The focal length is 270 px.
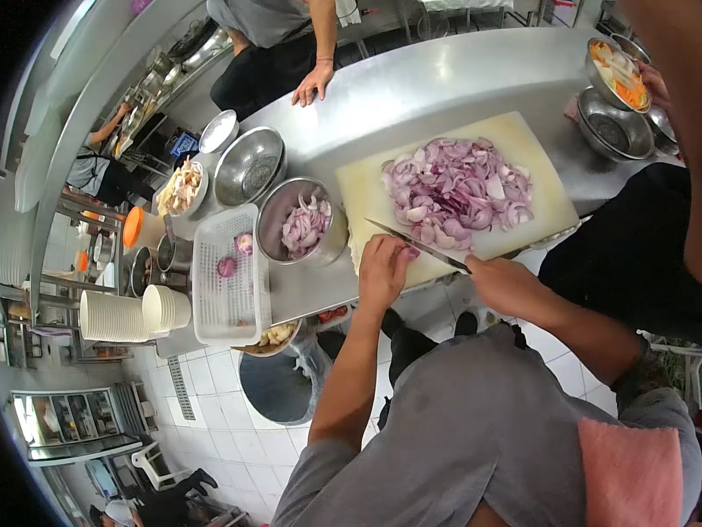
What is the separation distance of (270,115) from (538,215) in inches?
34.31

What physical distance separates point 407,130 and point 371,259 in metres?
0.37

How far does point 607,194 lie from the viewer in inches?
15.82

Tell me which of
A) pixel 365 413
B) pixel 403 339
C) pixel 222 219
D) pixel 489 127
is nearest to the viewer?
pixel 365 413

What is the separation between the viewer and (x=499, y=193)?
0.45 metres

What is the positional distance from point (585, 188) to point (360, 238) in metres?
0.55

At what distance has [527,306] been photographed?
301mm

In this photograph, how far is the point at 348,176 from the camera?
584mm

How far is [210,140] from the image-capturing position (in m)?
0.81

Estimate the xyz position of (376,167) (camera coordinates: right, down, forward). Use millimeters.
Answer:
(52, -208, 563)

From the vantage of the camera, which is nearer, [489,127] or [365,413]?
[365,413]

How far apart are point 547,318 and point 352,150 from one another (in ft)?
1.91

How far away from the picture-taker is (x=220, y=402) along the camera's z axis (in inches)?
71.73

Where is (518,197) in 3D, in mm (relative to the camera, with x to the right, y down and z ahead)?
(320, -131, 438)

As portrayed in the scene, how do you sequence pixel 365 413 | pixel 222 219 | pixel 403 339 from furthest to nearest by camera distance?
pixel 403 339, pixel 222 219, pixel 365 413

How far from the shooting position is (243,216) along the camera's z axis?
64.7 cm

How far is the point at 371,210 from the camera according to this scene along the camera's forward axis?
0.55 meters

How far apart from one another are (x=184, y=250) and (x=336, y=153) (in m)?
0.57

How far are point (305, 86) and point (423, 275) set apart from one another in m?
0.68

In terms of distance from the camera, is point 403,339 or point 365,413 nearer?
point 365,413

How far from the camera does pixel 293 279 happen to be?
65.7 cm

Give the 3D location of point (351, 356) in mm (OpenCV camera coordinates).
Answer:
(-2, 149, 416)
